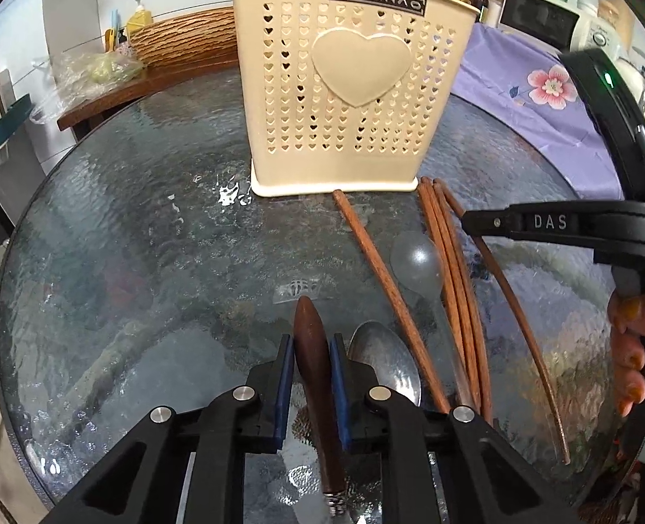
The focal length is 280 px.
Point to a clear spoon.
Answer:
(417, 261)

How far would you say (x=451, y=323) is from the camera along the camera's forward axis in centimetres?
13.7

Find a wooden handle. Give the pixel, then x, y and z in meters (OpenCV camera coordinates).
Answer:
(312, 341), at (-0.004, 0.033, 0.109)

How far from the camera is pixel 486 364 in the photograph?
0.401 feet

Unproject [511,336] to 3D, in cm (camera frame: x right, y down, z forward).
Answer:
(12.2, 4.6, 14.1)

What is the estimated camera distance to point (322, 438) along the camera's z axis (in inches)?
3.77

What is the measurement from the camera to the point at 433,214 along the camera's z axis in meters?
0.18

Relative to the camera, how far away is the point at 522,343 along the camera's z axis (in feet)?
0.45

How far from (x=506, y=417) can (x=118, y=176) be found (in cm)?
36.7

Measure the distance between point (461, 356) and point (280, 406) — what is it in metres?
0.10

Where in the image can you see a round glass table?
[136, 221]

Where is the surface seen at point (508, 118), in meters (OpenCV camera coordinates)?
(0.462, -0.359, 0.495)

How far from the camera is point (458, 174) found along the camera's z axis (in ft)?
0.79

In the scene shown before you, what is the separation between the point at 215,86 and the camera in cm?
36.2

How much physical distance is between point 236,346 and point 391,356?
75 mm

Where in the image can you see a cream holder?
[350, 91]

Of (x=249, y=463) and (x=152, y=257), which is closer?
(x=249, y=463)

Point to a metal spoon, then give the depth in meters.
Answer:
(386,355), 0.109 meters

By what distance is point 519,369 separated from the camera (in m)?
0.13

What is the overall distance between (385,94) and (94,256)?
0.23 m

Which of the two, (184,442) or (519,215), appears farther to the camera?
(519,215)

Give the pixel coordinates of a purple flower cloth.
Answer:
(533,91)
